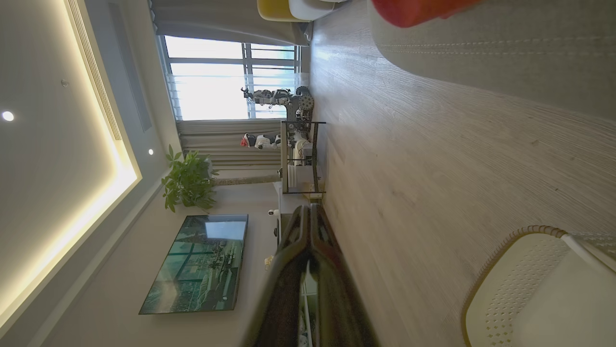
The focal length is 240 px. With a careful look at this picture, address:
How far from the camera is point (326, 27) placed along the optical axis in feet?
6.984

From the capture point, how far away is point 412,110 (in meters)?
0.846

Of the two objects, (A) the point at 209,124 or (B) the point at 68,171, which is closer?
(B) the point at 68,171

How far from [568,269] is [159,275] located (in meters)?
2.829

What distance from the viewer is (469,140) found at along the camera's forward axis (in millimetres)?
590

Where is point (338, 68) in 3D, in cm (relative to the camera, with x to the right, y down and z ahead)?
(23.9, -79.5, 183.1)

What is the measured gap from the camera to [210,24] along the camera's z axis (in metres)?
2.986

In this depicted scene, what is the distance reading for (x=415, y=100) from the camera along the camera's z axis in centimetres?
82.4

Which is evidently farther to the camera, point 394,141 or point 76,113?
point 76,113

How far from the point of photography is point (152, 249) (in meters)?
2.653

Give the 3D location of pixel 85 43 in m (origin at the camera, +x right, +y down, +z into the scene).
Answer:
(-2.410, -1.399, 2.504)

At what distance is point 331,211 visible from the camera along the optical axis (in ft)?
7.383

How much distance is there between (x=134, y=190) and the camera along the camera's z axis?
3284 millimetres

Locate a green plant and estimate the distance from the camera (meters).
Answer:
(189, 179), 3.314 meters

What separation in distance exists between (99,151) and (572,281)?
3896mm

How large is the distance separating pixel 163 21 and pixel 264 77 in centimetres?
144.8

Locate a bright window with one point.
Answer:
(211, 82)

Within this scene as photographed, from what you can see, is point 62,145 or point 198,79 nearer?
point 62,145

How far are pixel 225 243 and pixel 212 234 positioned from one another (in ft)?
0.761
